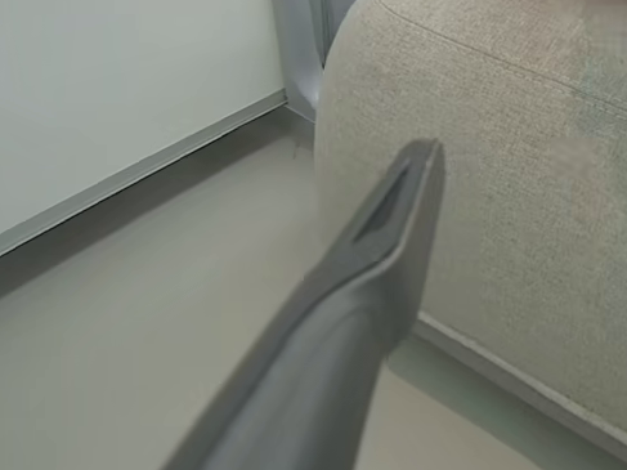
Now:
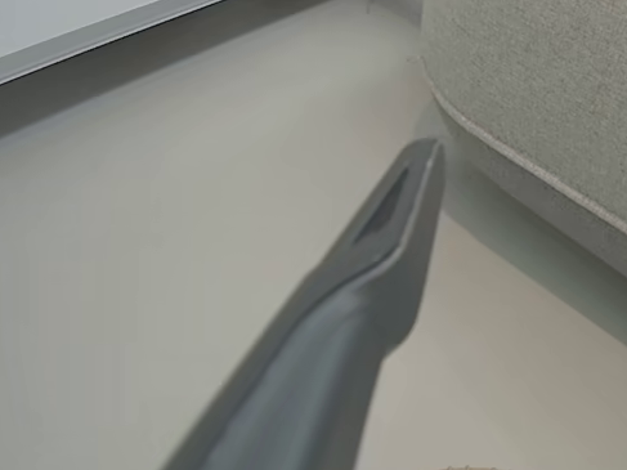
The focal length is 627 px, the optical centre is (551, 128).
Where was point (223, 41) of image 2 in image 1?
[162, 203]
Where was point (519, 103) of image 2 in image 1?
hidden
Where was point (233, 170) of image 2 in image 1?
[171, 327]
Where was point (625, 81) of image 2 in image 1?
[463, 244]
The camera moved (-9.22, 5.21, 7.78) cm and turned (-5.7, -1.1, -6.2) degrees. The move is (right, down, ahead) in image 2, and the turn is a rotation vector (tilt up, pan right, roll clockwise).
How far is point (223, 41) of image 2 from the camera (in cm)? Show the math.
Same point in image 1: (162, 203)
Lens distortion: too large to triangulate
Depth by eye ≈ 58.8 cm
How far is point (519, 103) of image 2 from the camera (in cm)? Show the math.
Same point in image 1: hidden, so can't triangulate
Depth by eye ≈ 37.7 cm
